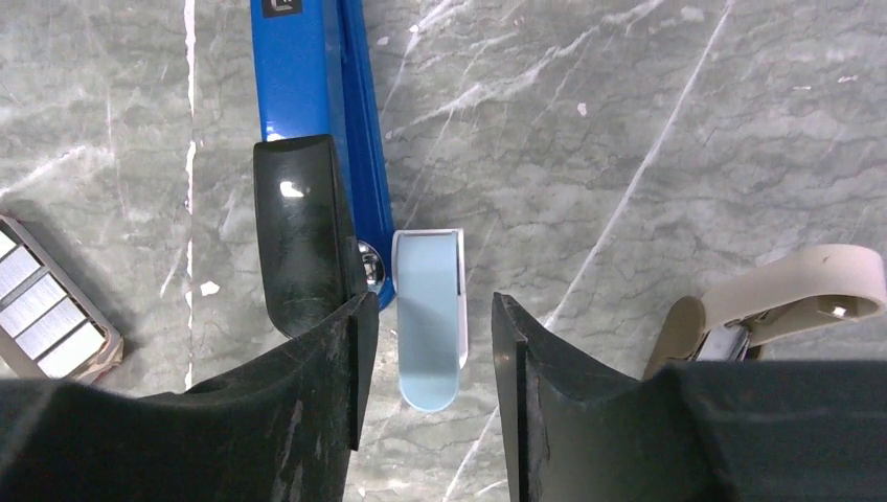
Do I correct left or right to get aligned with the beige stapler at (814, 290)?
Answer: The beige stapler at (814, 290) is positioned to the gripper's right.
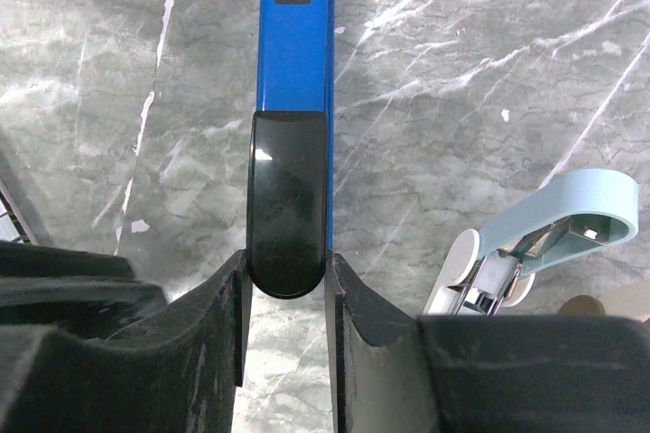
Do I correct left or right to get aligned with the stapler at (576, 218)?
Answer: The stapler at (576, 218) is positioned to the gripper's right.
